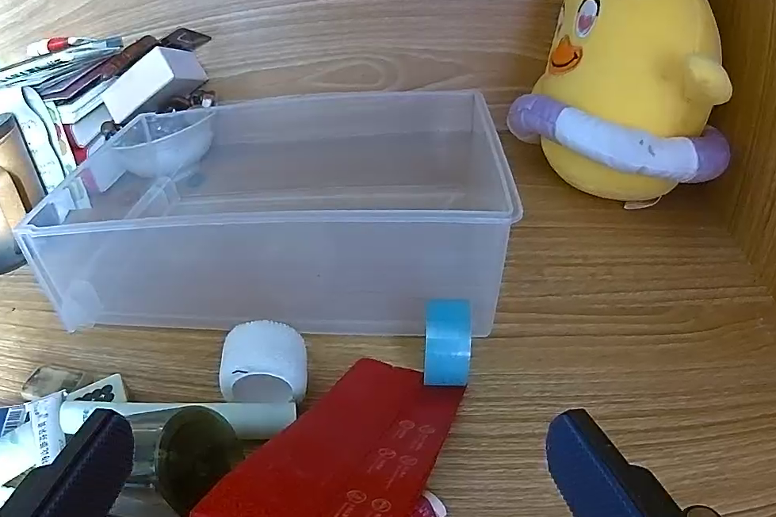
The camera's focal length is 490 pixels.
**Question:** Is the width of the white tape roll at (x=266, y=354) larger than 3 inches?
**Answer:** no

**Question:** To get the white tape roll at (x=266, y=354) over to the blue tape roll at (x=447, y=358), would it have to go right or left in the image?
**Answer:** right

